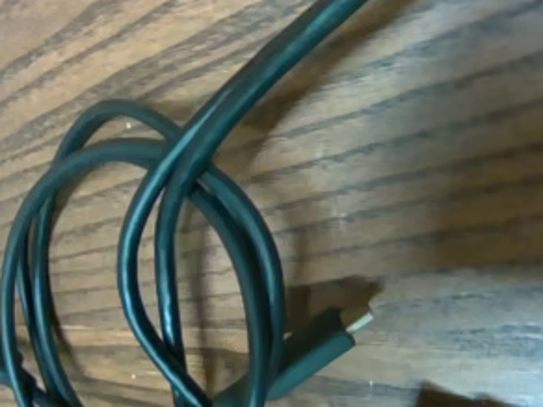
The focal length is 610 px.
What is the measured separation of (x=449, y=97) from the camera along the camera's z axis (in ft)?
0.388

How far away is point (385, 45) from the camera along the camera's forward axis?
4.80 inches

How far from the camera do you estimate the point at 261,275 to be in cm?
11.9

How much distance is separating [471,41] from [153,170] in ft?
0.213

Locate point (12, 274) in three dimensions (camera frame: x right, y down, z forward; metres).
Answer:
(-0.074, 0.020, 0.169)

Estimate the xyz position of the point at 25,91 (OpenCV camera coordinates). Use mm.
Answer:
(-69, -31, 168)

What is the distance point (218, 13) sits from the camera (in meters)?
0.137

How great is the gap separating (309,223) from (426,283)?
28 millimetres

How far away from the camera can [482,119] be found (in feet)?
0.381

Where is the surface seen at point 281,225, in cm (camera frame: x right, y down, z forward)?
(0.2, 0.5, 13.9)

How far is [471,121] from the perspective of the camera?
0.384 ft

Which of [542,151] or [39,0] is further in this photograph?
[39,0]

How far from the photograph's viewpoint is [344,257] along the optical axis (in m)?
0.133

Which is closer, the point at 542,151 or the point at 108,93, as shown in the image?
the point at 542,151

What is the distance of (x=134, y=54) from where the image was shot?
149mm

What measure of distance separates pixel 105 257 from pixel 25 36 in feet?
0.209

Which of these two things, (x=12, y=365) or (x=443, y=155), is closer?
(x=443, y=155)

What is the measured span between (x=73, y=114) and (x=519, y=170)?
0.365 feet

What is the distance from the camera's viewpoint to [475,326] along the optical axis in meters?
0.123

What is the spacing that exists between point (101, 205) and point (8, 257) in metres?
0.033
